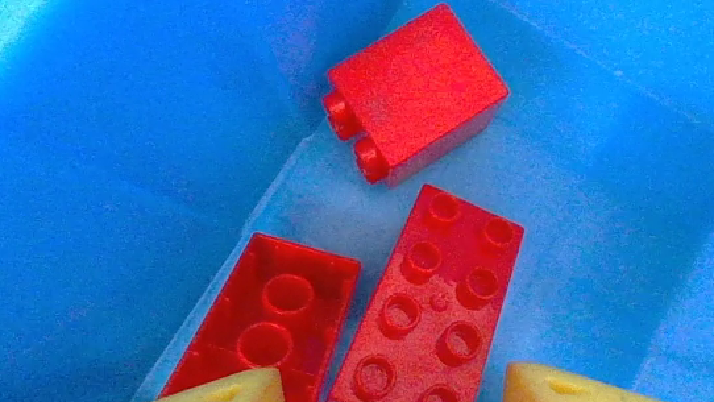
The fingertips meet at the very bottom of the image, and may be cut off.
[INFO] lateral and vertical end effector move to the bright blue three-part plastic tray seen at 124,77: 1.6 inches left, 2.2 inches up
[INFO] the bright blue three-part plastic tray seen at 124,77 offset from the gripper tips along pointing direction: 0.3 inches
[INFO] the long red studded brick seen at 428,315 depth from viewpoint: 5.0 inches
